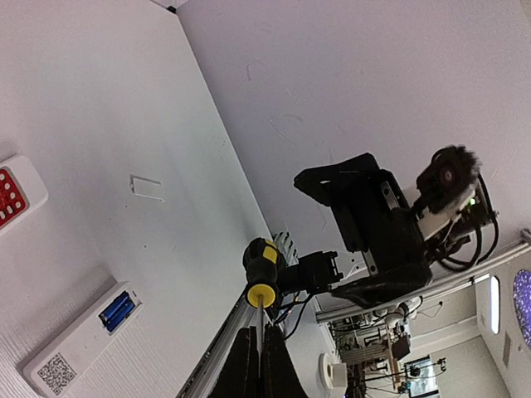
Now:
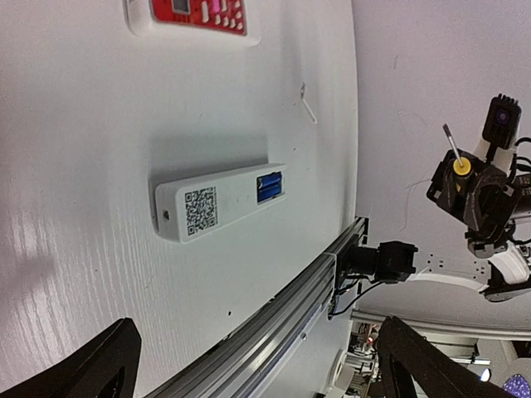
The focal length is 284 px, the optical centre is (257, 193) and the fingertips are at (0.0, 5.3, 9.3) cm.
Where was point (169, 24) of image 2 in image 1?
out of view
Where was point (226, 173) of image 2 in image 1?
[64, 334]
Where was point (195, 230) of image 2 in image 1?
[60, 389]
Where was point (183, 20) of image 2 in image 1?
out of view
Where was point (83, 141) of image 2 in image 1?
out of view
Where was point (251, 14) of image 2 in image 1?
[28, 179]
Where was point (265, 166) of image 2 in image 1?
[105, 297]
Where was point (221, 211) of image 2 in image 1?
[75, 363]
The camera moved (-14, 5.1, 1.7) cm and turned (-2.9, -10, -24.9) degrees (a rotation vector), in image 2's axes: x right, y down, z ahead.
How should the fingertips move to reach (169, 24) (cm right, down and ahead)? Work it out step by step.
Match in image 1: out of view, so can't triangulate
Depth by eye ≈ 13.7 cm
Right of the camera ≈ -5.1 cm
Down from the camera ≈ -9.7 cm
Offset = (right, down, depth) - fingertips = (-5.1, -9.7, 13.7) - (0.0, 5.3, 9.3) = (-5.1, -15.0, 4.4) cm
Between the fingers? no
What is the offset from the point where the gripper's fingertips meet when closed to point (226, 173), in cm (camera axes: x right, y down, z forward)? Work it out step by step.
Match in image 1: (64, 334)
Lens distortion: too large to triangulate
Depth by eye ≈ 20.2 cm
Right of the camera = (x - centre x) * depth / focal length = (226 - 257) * 20.2 / 284 = -2.2 cm
Down from the camera = (y - centre y) * depth / focal length = (173 - 193) * 20.2 / 284 = -1.4 cm
Offset = (right, down, depth) - fingertips = (-2.2, -1.4, 20.2) - (0.0, 5.3, 9.3) = (-2.2, -6.7, 10.9) cm
Between the fingers? no
